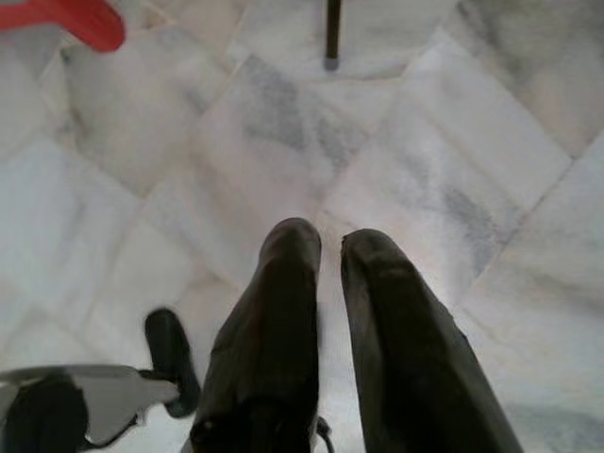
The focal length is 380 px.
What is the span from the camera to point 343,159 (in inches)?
26.16

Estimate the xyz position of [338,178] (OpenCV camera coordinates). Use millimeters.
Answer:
(66, -80, 664)

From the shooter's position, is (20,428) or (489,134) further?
(489,134)

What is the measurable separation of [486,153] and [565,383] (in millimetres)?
401

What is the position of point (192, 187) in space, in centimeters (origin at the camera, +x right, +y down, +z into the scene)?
(-19.7, -6.8, 69.2)

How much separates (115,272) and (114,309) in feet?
0.22

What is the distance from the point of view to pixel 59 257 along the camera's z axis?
28.19 inches

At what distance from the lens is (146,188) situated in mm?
702

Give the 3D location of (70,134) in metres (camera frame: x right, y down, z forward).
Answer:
(-0.444, -0.174, 0.725)

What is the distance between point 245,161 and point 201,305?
0.27 metres

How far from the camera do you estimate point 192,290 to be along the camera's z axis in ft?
2.25

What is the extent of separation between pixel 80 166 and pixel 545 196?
2.753 feet

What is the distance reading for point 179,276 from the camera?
0.69 m

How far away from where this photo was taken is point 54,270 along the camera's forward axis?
716 millimetres

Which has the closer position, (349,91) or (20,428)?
(20,428)

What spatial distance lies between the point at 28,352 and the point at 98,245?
0.796 ft

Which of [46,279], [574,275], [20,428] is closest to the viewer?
[20,428]

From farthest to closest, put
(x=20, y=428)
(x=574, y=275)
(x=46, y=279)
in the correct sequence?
(x=46, y=279)
(x=574, y=275)
(x=20, y=428)

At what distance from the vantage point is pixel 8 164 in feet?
2.42

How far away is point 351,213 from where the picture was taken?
2.165ft

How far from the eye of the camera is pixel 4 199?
0.73 meters

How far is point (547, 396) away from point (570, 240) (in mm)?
262

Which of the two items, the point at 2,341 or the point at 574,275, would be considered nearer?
the point at 574,275
